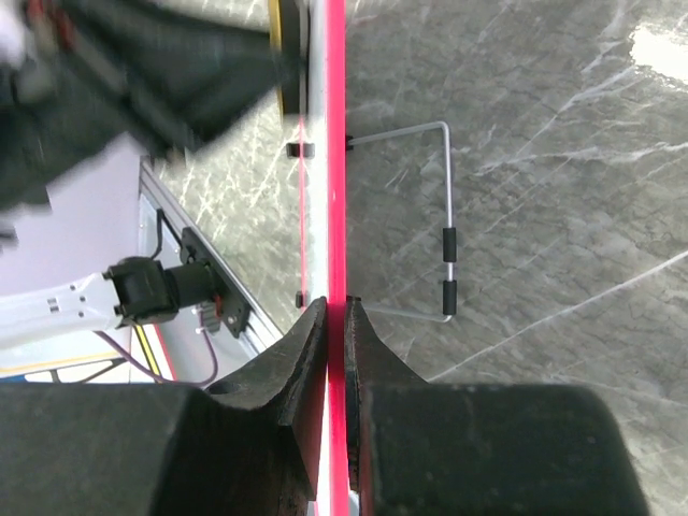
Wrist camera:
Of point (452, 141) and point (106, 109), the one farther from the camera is point (452, 141).
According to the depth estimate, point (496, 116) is eleven inches from the camera.
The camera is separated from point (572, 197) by ten inches.
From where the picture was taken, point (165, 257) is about thirty-one inches away.
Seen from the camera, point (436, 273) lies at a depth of fourteen inches.
